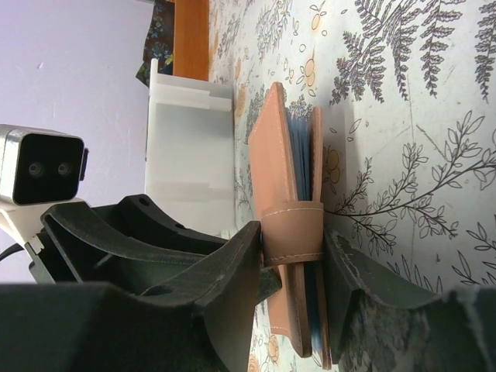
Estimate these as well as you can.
Distance from the claw tips to the card holder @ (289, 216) is estimated at 2.5 cm.
